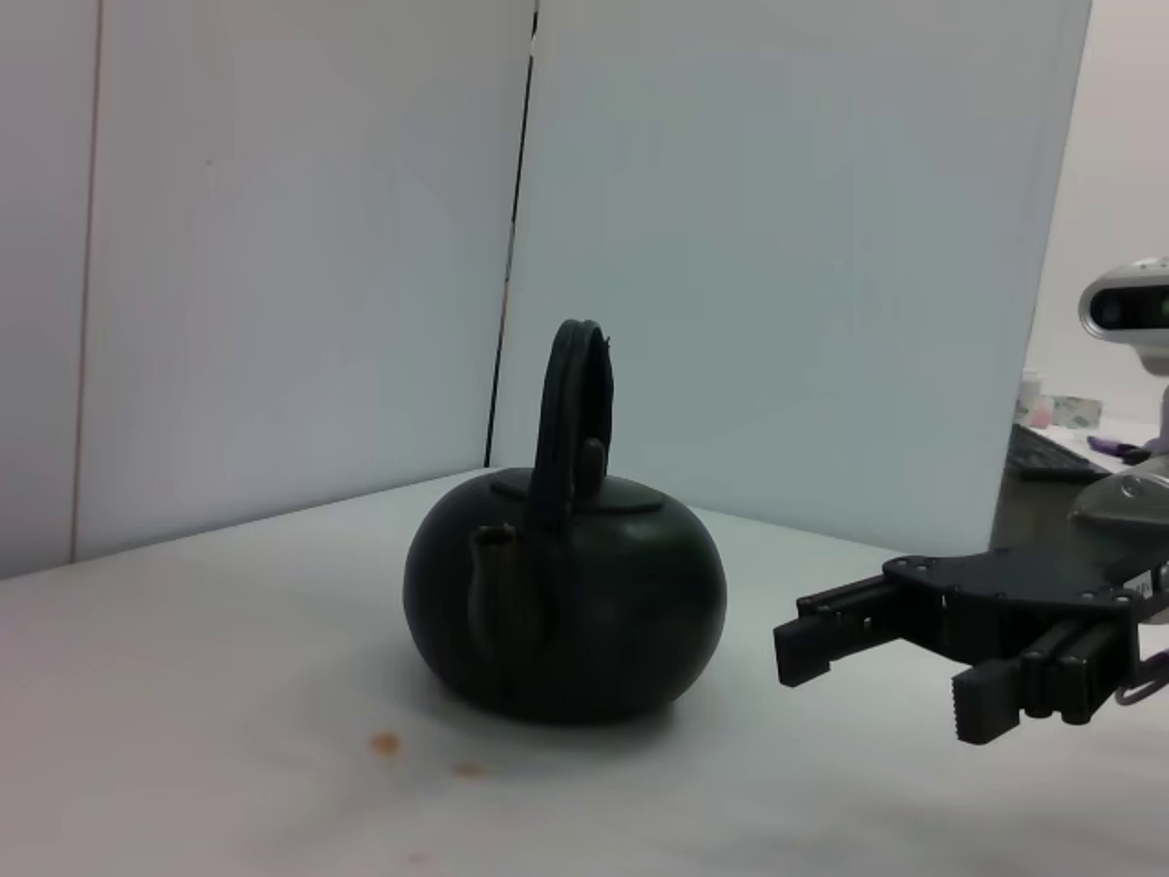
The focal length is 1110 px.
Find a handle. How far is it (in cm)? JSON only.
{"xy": [578, 379], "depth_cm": 42.6}
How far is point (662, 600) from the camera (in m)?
0.427
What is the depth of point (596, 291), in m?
0.894
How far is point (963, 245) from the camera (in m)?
0.777
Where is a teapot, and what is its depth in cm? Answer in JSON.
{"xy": [567, 592], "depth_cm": 41.2}
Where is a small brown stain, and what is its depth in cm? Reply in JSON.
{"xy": [388, 744], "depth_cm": 41.2}
